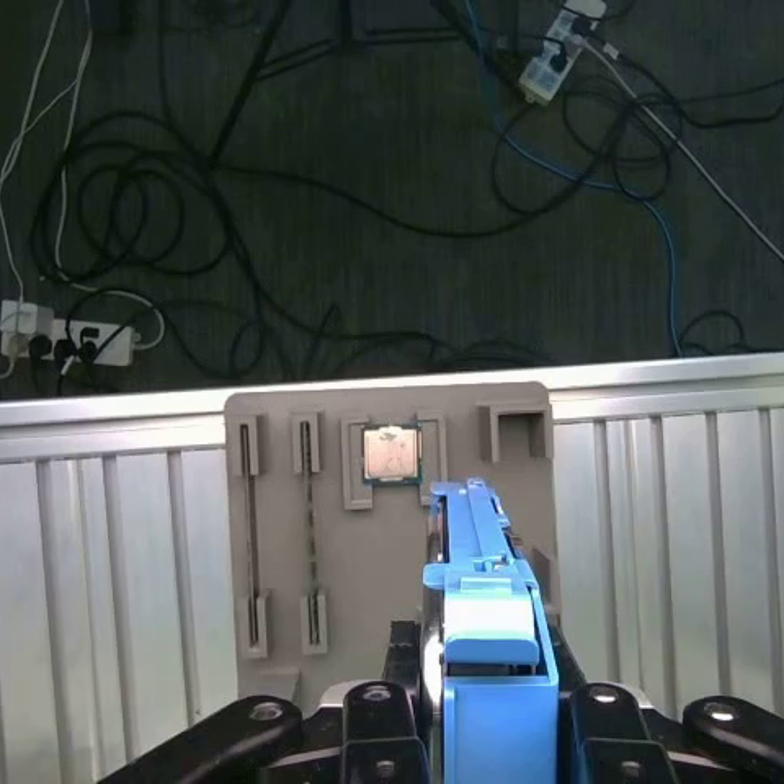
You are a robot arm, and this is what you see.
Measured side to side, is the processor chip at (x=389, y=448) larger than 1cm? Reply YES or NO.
YES
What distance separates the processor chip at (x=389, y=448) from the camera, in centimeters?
It's 40.4cm away.
